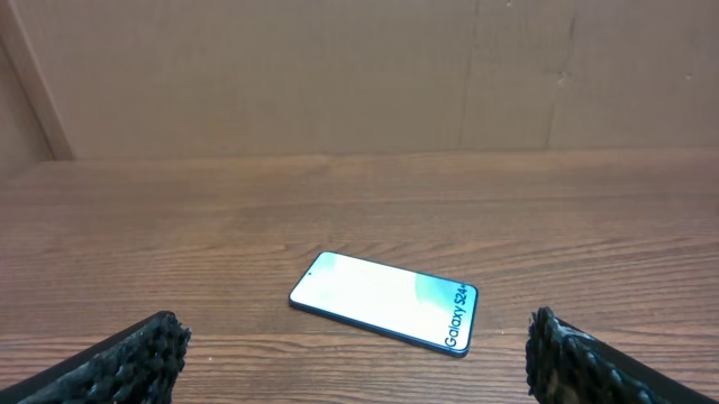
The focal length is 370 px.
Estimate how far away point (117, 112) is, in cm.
59.5
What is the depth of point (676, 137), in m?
0.612
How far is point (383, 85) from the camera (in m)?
0.571
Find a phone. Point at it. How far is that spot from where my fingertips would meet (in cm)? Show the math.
Where the fingertips would meet: at (356, 331), depth ~ 9.5 cm
Phone: at (412, 306), depth ~ 31.1 cm
Forward = object depth - fingertip depth = 31.1 - 9.5 = 21.6 cm
Right of the fingertips ~ 4.5 cm
Down from the fingertips ~ 5.5 cm
Straight-line distance = sqrt(forward**2 + right**2 + down**2) = sqrt(21.6**2 + 4.5**2 + 5.5**2) = 22.7 cm
